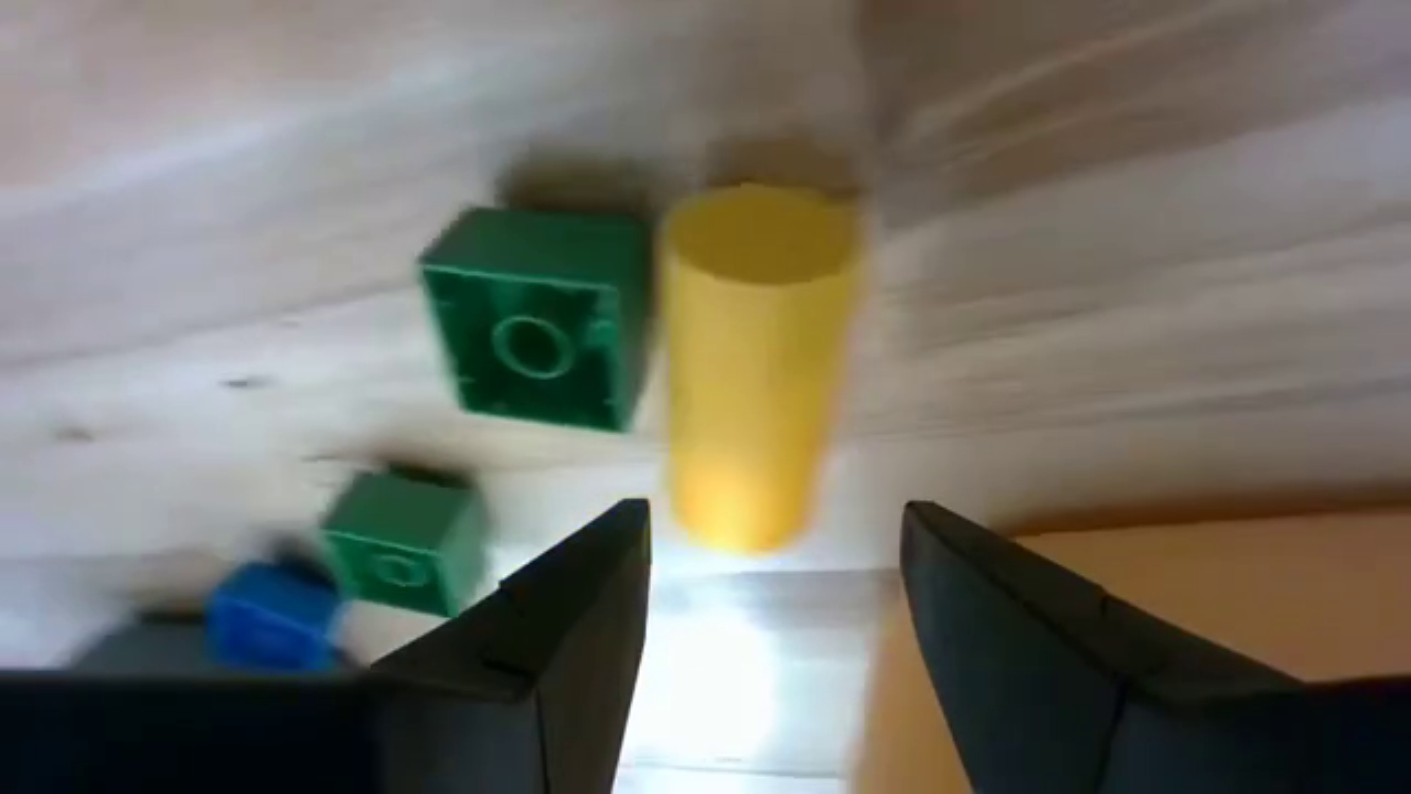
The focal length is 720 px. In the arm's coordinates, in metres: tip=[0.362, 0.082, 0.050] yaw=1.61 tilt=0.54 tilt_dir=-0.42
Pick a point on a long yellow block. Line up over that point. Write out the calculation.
Long yellow block: at (750, 356)
Spot straight below the gripper: (796, 449)
Error right in the image ≈ -0.008 m
Error up in the image ≈ 0.019 m
Image right, in the arm's axes = (cos(yaw), sin(yaw)) = (cos(1.61), sin(1.61)) = (-0.039, 0.999)
Image up, in the arm's axes = (-sin(yaw), cos(yaw)) = (-0.999, -0.039)
Move = error right * image right + error up * image up = -0.008 * (-0.039, 0.999) + 0.019 * (-0.999, -0.039) = (-0.019, -0.009) m
New position = tip + move = (0.362, 0.082) + (-0.019, -0.009) = (0.343, 0.073) m
Length of the move = sqrt((-0.019)^2 + (-0.009)^2) = 0.021 m
Lined up before the move (within 0.02 m)? 0.021 >= 0.02, so no
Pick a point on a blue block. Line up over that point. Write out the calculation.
Blue block: at (272, 612)
Spot straight below the gripper: (796, 449)
Error right in the image ≈ -0.148 m
Error up in the image ≈ -0.104 m
Image right, in the arm's axes = (cos(yaw), sin(yaw)) = (cos(1.61), sin(1.61)) = (-0.039, 0.999)
Image up, in the arm's axes = (-sin(yaw), cos(yaw)) = (-0.999, -0.039)
Move = error right * image right + error up * image up = -0.148 * (-0.039, 0.999) + (-0.104) * (-0.999, -0.039) = (0.110, -0.144) m
New position = tip + move = (0.362, 0.082) + (0.110, -0.144) = (0.472, -0.062) m
Length of the move = sqrt(0.110^2 + (-0.144)^2) = 0.181 m
Lined up before the move (within 0.02 m)? 0.181 >= 0.02, so no
